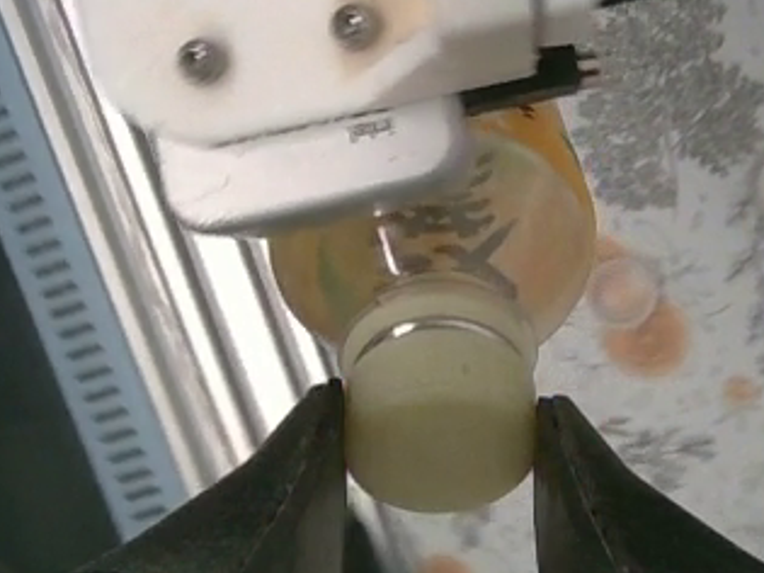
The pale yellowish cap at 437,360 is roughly 1.1 inches across.
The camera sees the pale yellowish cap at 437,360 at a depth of 5.4 inches.
